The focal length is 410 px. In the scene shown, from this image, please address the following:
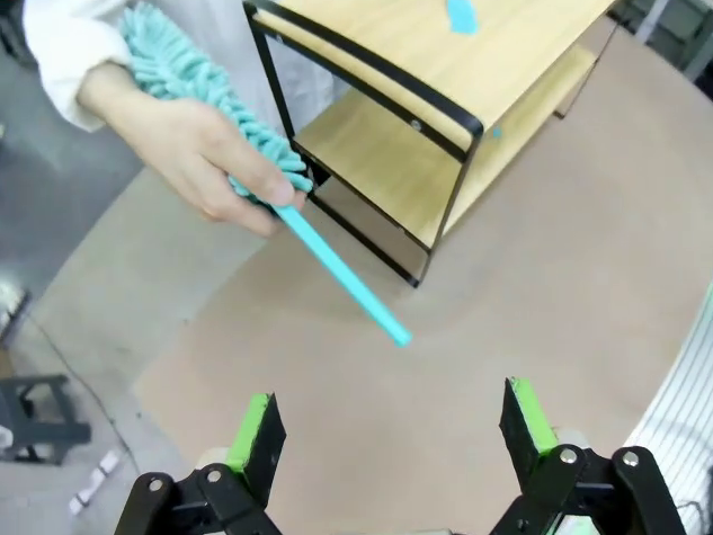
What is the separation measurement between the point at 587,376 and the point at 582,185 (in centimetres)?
30.1

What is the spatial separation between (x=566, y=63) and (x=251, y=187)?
46.5cm

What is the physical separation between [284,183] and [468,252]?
361 millimetres

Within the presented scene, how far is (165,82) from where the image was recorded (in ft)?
0.934

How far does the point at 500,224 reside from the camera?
1.867ft

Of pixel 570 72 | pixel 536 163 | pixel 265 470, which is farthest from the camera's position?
pixel 536 163

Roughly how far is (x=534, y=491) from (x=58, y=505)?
82.31 inches

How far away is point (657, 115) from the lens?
24.26 inches

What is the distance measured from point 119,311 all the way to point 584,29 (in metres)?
1.767

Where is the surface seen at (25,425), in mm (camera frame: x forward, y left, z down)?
(1044, 1202, 562)

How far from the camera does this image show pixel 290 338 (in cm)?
54.1

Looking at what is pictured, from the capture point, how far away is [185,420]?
51.6 cm

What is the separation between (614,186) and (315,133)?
0.492 metres

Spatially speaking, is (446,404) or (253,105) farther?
(253,105)

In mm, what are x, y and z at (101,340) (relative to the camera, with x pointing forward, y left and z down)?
(1490, 1085, 307)

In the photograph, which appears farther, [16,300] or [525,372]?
[16,300]

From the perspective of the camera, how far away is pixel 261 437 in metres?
0.111

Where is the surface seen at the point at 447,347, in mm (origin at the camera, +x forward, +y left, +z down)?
(526, -121, 106)

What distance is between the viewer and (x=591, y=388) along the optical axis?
49.6cm

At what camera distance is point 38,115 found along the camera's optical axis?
1.803m

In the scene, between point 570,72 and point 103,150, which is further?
point 103,150

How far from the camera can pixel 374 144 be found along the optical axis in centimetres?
43.3

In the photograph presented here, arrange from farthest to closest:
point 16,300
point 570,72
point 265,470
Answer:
point 16,300 → point 570,72 → point 265,470
